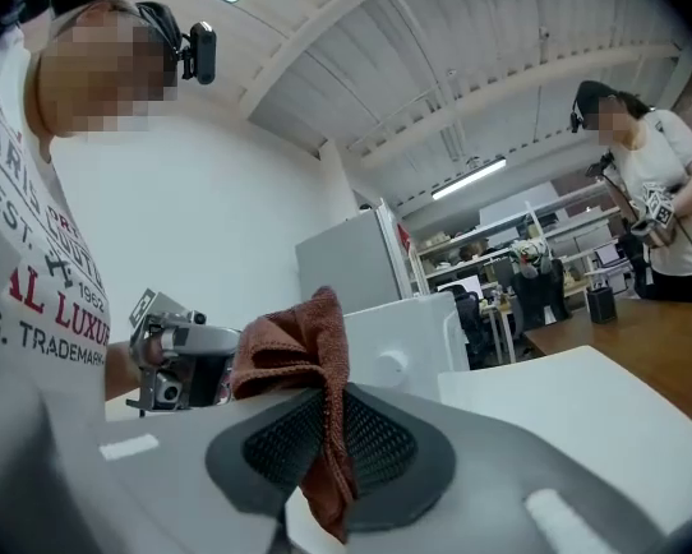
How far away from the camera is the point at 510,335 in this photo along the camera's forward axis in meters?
1.558

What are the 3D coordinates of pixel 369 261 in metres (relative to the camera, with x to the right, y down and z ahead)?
(0.108, -0.073, 0.873)

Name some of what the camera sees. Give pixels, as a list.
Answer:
- microwave (413, 336)
- cloth (296, 336)

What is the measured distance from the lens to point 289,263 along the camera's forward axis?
3.930 ft

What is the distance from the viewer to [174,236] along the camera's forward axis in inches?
27.94

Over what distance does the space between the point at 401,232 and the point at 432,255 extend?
103.15 inches

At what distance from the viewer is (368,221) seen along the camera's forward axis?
2.942 feet

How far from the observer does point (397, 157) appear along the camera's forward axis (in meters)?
2.386

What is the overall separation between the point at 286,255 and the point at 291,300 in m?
0.295

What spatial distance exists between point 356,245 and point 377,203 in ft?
4.763

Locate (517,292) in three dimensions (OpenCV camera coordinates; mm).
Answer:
(1589, 127, 1446)

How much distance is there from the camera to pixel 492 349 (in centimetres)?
220.5

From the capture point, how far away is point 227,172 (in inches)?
40.82

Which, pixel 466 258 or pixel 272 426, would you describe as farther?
pixel 466 258

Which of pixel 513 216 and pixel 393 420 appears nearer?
pixel 393 420

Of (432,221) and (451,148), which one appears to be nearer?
(451,148)

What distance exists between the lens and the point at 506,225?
101.77 inches

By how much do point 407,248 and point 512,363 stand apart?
1.721m
